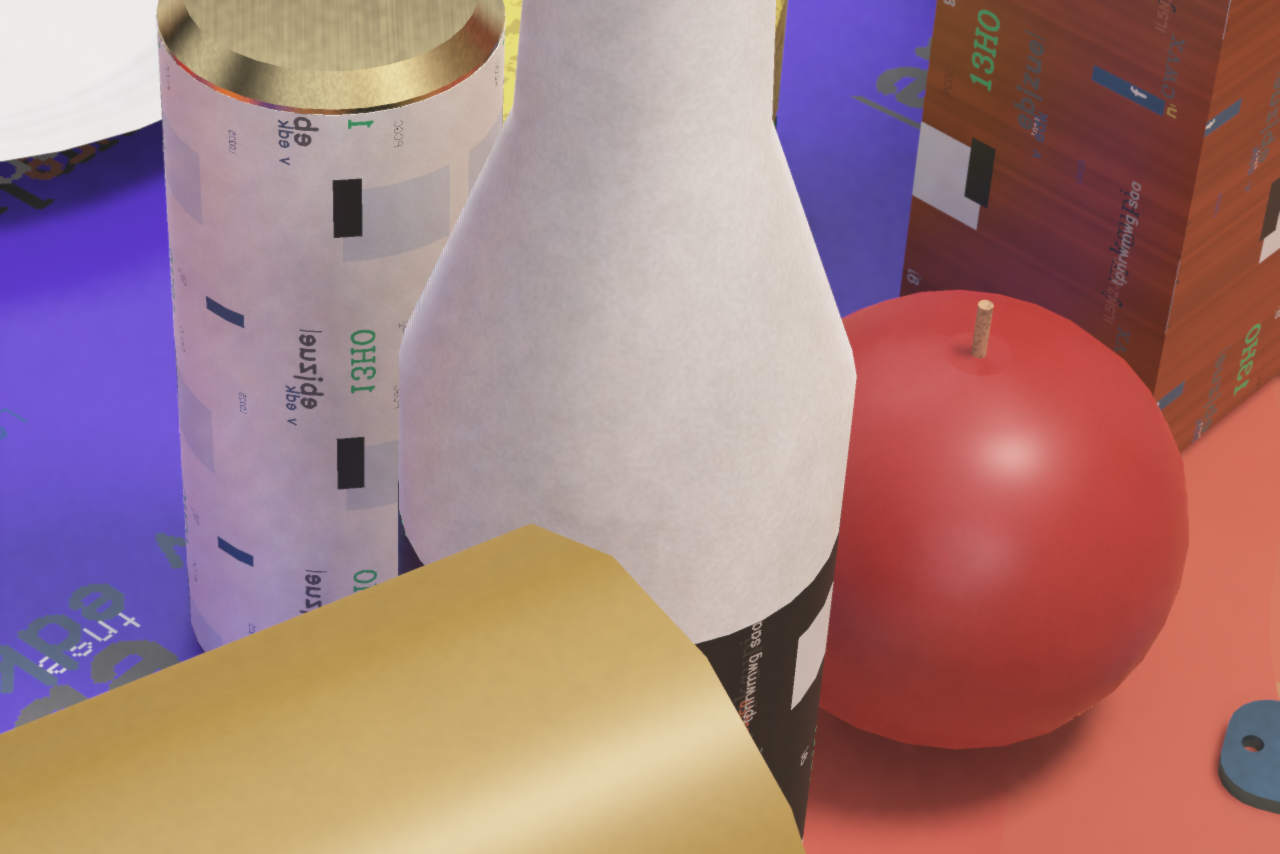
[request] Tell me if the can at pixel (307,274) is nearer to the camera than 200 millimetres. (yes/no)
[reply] no
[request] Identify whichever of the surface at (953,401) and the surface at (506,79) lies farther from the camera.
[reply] The surface at (506,79), by depth.
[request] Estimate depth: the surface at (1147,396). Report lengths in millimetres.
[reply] Around 553 millimetres.
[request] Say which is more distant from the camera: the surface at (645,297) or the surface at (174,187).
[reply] The surface at (174,187) is the farther one.
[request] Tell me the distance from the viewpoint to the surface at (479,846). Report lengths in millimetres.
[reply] Approximately 209 millimetres.
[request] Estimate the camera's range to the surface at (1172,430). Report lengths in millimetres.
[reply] It's about 624 millimetres away.
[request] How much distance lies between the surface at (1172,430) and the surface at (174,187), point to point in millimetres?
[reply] roughly 210 millimetres
